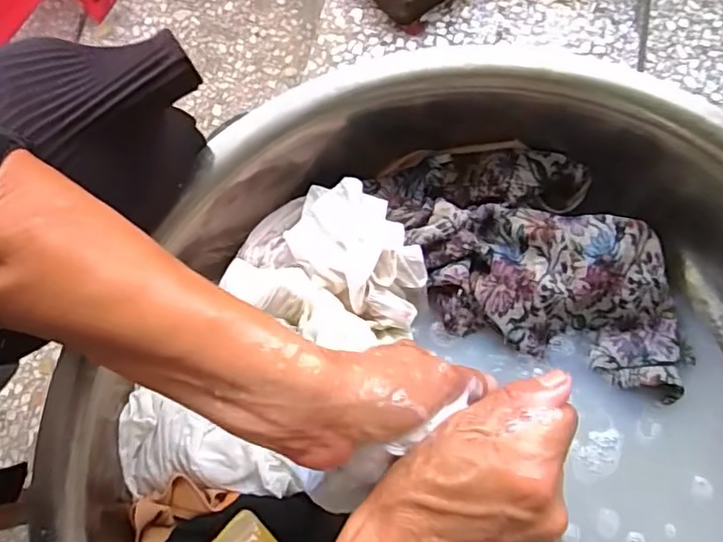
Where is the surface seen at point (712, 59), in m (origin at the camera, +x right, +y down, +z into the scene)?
(0.407, -0.246, 0.658)

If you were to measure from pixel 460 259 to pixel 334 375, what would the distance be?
297 millimetres

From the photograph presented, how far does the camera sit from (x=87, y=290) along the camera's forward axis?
0.23m

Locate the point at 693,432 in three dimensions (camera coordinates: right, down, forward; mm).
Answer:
(308, 150, 526)

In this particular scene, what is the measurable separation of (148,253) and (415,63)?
0.31 metres

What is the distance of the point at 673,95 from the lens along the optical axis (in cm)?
46.4

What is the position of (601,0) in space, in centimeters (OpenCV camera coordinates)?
(28.7, -32.3, 67.7)

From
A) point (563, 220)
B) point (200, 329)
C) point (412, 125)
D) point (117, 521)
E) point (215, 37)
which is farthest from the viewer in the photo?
point (215, 37)

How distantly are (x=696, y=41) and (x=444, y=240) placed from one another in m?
0.42

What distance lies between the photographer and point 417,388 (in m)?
0.27

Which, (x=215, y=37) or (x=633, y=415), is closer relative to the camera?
(x=633, y=415)

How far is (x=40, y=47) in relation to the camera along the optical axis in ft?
0.92

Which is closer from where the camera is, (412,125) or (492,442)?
(492,442)

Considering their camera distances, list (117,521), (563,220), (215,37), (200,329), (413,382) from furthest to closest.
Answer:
1. (215,37)
2. (563,220)
3. (117,521)
4. (413,382)
5. (200,329)

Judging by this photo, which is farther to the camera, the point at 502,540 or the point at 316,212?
the point at 316,212

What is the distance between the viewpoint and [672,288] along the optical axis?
547mm

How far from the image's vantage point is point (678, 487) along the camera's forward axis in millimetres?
515

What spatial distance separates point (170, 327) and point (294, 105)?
0.887 feet

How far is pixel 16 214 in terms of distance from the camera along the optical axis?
0.22 m

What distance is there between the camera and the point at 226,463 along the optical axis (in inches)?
17.63

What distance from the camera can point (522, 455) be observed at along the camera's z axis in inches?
9.96

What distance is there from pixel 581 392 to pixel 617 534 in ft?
0.41

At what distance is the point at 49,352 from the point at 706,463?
2.351 feet
